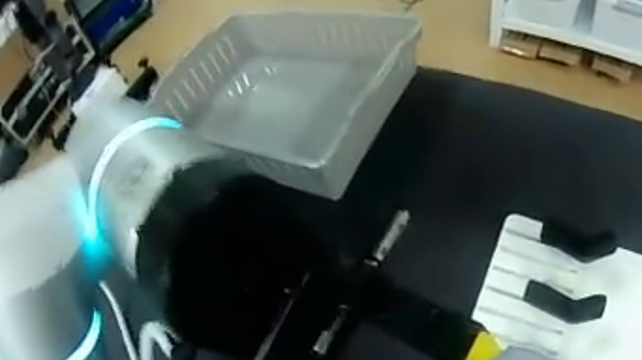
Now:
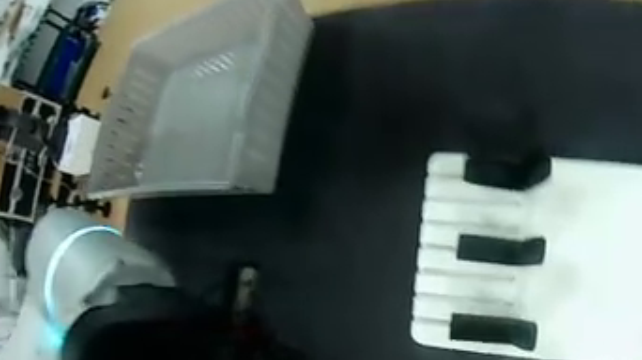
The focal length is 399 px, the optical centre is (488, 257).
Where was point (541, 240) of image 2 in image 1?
[601, 298]
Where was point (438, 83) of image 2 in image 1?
[521, 158]
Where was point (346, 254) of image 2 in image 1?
[404, 275]
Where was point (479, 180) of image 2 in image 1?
[551, 244]
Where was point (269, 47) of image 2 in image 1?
[389, 69]
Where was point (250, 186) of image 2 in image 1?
[329, 183]
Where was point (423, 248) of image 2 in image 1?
[485, 289]
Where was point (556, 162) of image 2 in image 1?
[617, 244]
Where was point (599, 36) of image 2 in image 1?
out of view
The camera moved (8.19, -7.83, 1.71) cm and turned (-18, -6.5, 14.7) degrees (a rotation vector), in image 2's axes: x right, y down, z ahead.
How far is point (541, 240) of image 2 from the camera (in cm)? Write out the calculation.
In image 1: (601, 298)
Lens distortion: small
Without the rotation = (601, 298) rotated by (18, 6.5, -14.7) degrees = (646, 133)
Shift in y = 133 - 240 = -107 px
Pixels from centre = 133 - 257 = -124 px
Depth = (focal length × move down - pixels from centre × move ahead) / shift = (399 × (-7.83) - (-124) × 1.71) / (-107) = (-3124.17 - (-212.04)) / (-107) = -2912.13 / (-107) = 27.2 cm
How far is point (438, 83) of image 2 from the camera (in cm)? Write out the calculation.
In image 1: (521, 158)
Lens distortion: too large to triangulate
Depth by eye ≈ 34.2 cm
